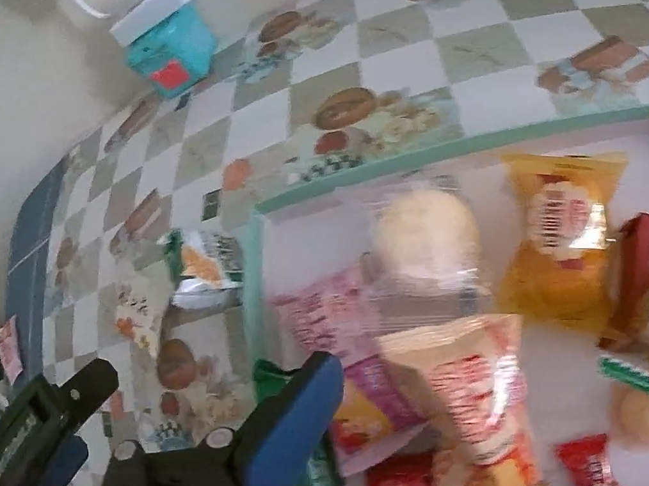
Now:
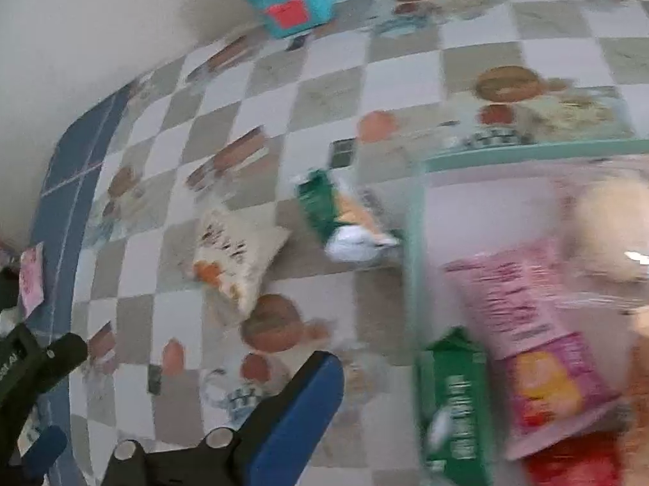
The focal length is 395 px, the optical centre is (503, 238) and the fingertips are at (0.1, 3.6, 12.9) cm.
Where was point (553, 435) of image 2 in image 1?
[378, 454]
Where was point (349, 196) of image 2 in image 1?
[196, 250]
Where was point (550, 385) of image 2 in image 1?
[355, 408]
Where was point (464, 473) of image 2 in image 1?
out of view
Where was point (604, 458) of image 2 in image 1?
[421, 479]
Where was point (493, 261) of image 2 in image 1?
[306, 292]
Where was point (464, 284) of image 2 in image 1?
[286, 317]
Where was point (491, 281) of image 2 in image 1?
[299, 312]
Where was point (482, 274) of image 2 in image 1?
[296, 306]
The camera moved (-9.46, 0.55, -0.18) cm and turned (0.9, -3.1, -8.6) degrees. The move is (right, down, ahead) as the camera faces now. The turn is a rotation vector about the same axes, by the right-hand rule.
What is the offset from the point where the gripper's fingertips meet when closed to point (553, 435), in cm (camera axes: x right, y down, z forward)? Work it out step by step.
Same point in image 1: (378, 454)
Lens distortion: too large to triangulate
Estimated depth ≈ 17.2 cm
Right of the camera ≈ 2.4 cm
Down from the camera ≈ 9.5 cm
From the fingertips = (right, down, depth) - fingertips = (2.4, 9.5, 17.2) - (0.1, 3.6, 12.9) = (2.3, 5.9, 4.3) cm
Is that point where the fingertips would close? no
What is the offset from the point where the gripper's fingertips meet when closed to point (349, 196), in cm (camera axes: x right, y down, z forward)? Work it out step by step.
Same point in image 1: (196, 250)
Lens distortion: too large to triangulate
Estimated depth ≈ 20.0 cm
Right of the camera ≈ -8.3 cm
Down from the camera ≈ -2.2 cm
From the fingertips = (right, down, depth) - fingertips = (-8.3, -2.2, 20.0) - (0.1, 3.6, 12.9) = (-8.4, -5.8, 7.1) cm
Is that point where the fingertips would close? no
